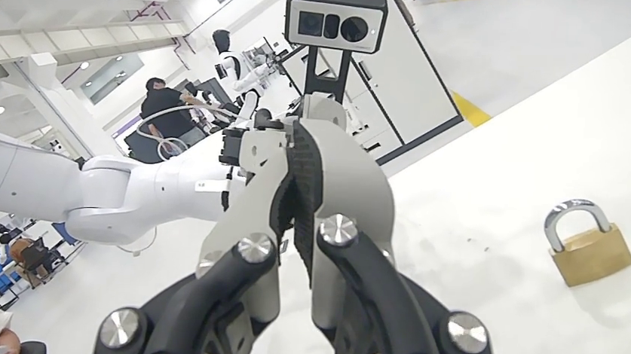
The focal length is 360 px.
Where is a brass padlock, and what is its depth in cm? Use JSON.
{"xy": [589, 254], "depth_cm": 22.9}
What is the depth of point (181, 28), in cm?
695.3
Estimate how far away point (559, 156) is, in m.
0.36
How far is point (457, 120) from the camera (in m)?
2.14
